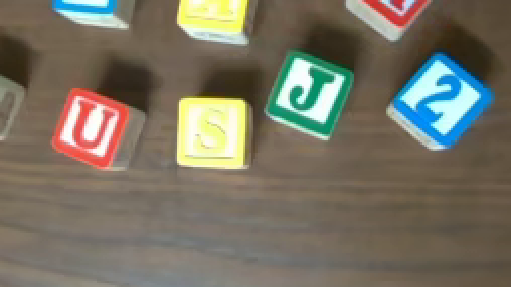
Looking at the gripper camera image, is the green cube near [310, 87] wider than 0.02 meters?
Yep.

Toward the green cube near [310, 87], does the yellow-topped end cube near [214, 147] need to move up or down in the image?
Up.

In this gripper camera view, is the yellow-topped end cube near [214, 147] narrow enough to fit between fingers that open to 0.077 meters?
Yep.

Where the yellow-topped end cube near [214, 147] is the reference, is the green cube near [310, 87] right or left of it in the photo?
Right.

